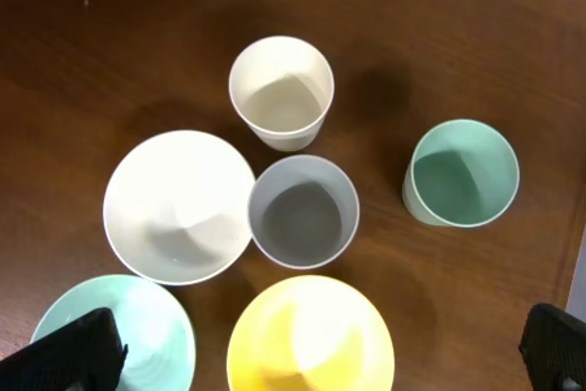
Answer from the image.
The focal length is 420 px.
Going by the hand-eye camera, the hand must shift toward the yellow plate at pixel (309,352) down.
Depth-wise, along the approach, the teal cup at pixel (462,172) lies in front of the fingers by 26 cm.
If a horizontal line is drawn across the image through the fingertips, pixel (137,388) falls below it.
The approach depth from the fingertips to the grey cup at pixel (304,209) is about 25 cm.
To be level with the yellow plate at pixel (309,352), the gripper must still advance 18 cm.
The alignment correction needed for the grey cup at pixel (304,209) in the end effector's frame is 2 cm left and 11 cm down.
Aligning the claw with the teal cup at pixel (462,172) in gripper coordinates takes 12 cm right and 8 cm down.
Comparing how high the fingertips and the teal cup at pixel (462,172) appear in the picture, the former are lower.
